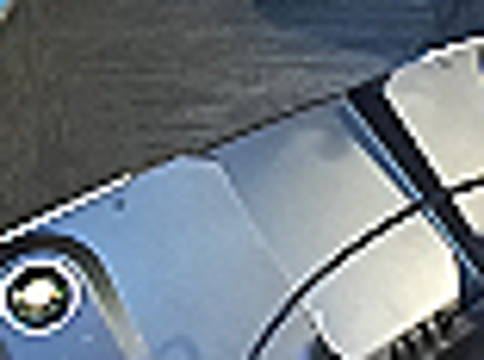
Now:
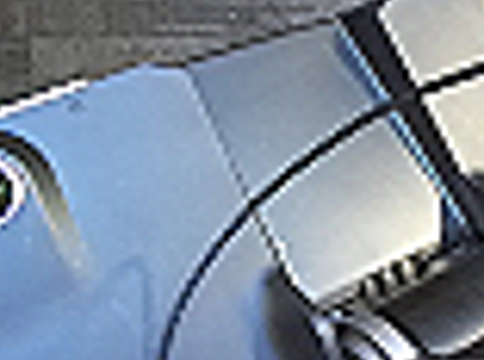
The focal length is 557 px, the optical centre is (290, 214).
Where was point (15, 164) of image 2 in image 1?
[72, 266]
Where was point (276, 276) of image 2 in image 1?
[317, 348]
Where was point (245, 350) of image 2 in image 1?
out of view
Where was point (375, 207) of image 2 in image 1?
[397, 271]
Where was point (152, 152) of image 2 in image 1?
[193, 240]
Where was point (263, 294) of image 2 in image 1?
out of view
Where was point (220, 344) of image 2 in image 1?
out of view
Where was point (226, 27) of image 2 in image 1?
[229, 100]
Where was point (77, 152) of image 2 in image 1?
[125, 246]
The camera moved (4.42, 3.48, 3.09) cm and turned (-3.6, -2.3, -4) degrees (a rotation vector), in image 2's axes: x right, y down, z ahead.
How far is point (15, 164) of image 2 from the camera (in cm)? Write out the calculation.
Same point in image 1: (72, 266)
Lens distortion: small
With the camera's turn undone = (72, 266) rotated by (3.6, 2.3, 4) degrees = (96, 216)
Parallax in x = 96 - 15 = 81 px
Pixels from centre = 96 - 290 = -194 px
Depth = (focal length · move right - pixels from centre · move ahead) / parallax = (557 · 4.42 - (-194) · 3.09) / 81 = (2461.94 - (-599.46)) / 81 = 3061.4 / 81 = 37.8 cm
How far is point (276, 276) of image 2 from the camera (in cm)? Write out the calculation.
Same point in image 1: (317, 348)
Lens distortion: small
With the camera's turn undone = (317, 348) rotated by (3.6, 2.3, 4) degrees = (331, 314)
Parallax in x = 331 - 276 = 55 px
Pixels from centre = 331 - 290 = 41 px
Depth = (focal length · move right - pixels from centre · move ahead) / parallax = (557 · 4.42 - 41 · 3.09) / 55 = (2461.94 - 126.69) / 55 = 2335.25 / 55 = 42.5 cm
